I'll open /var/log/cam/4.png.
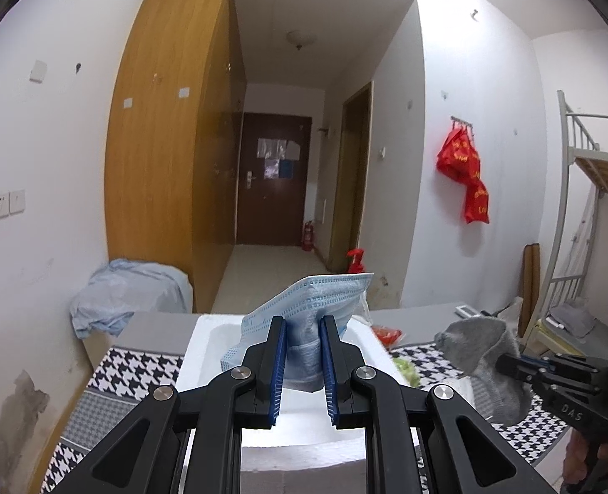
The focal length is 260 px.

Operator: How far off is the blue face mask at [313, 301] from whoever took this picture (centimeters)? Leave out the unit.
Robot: 11.1
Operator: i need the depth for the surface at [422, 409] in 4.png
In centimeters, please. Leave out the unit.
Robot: 5.9
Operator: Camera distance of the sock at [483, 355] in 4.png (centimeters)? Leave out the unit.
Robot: 17.7
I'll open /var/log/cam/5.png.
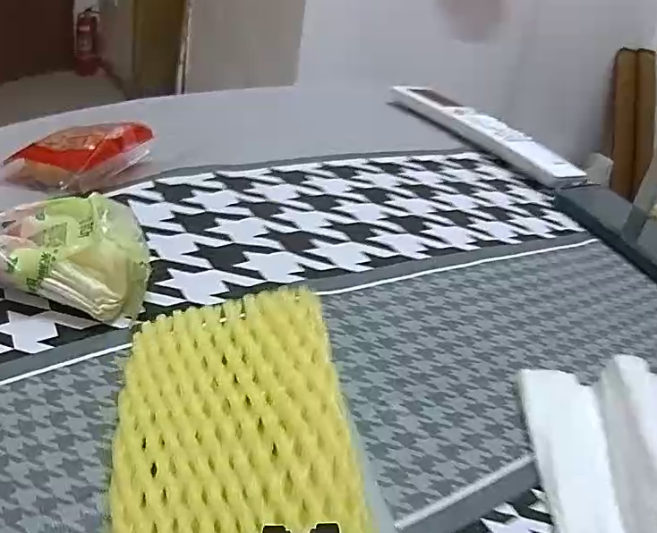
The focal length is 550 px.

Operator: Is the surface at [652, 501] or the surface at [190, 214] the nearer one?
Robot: surface at [652, 501]
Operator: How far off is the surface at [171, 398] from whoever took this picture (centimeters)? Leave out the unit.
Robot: 15.6
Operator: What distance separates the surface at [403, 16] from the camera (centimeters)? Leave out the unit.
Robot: 136.9
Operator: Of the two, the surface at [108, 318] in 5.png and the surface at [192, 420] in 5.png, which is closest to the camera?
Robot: surface at [192, 420] in 5.png
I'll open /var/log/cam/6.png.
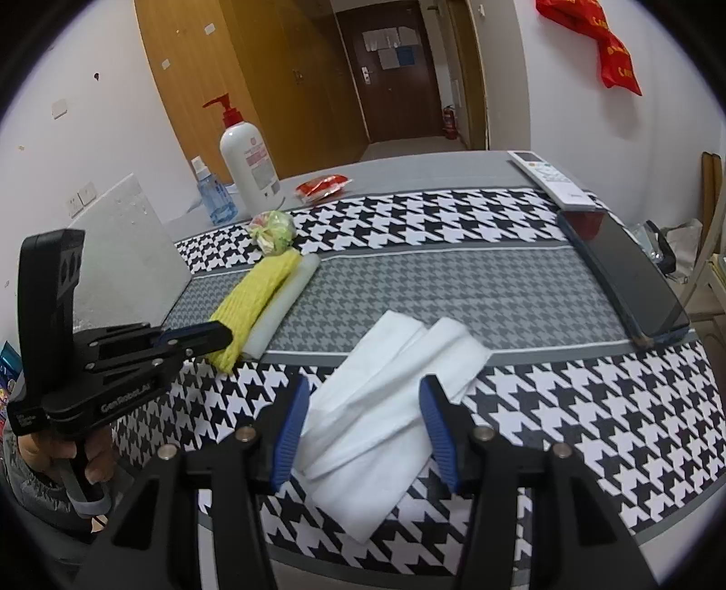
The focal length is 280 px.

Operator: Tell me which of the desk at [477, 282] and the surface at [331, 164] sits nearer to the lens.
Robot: desk at [477, 282]
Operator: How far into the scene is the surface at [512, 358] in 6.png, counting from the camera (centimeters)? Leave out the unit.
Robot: 14.9
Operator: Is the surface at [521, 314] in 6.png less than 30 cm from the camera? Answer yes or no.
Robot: yes
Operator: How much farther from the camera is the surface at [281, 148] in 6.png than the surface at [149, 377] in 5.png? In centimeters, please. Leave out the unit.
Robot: 118.7
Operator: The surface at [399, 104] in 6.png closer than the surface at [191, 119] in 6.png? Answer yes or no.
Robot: no
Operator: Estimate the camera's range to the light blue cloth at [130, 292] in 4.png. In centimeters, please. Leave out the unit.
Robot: 102.9
